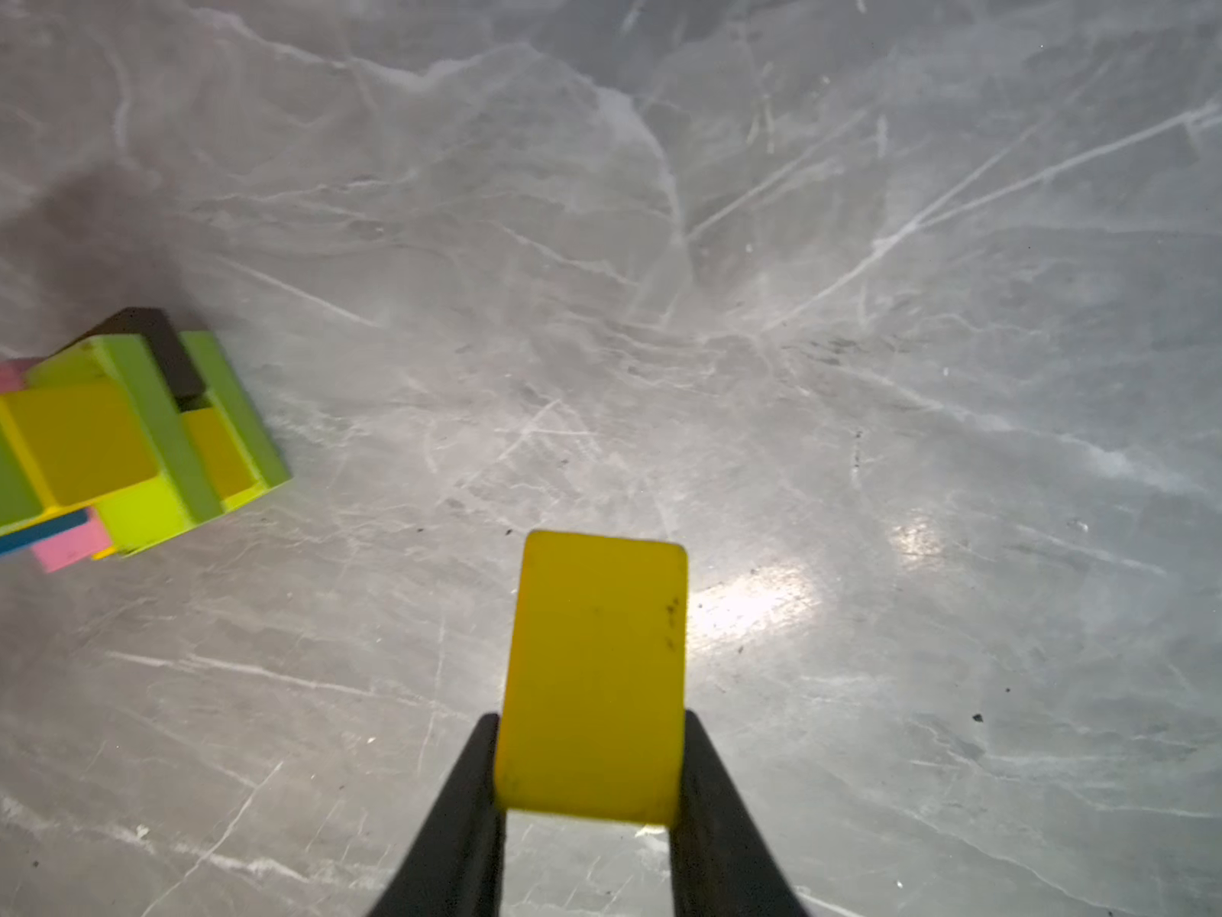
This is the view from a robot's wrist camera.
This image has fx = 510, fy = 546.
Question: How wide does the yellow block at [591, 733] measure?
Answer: 2.8 cm

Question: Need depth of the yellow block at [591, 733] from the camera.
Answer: 7.8 cm

